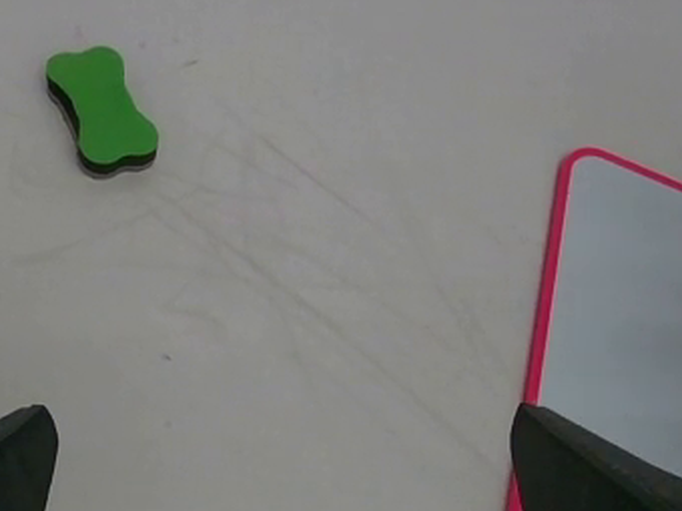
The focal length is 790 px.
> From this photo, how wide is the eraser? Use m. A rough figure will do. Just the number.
0.04
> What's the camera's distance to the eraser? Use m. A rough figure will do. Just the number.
0.41
